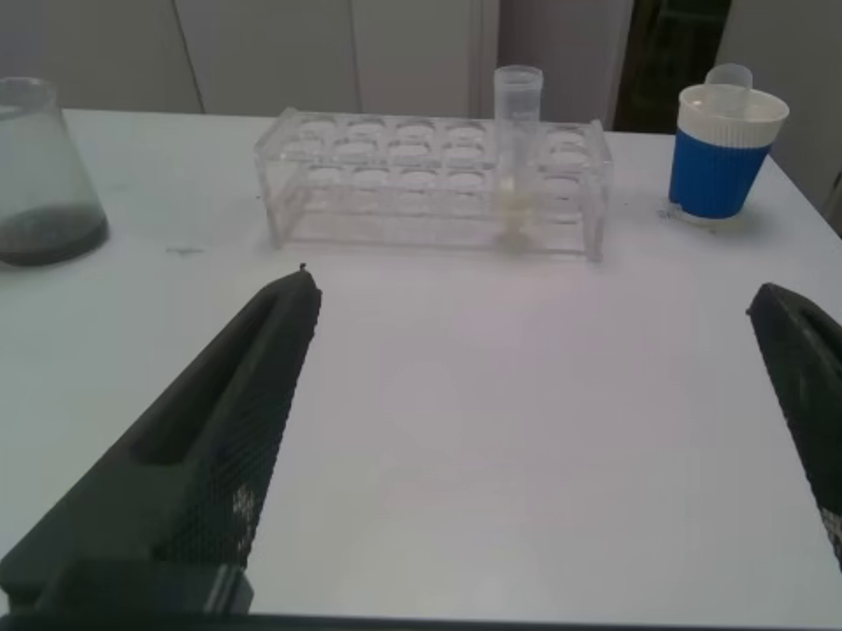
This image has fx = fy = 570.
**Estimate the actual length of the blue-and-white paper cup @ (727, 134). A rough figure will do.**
Approx. 10cm

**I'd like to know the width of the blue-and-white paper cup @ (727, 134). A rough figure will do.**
Approx. 6cm

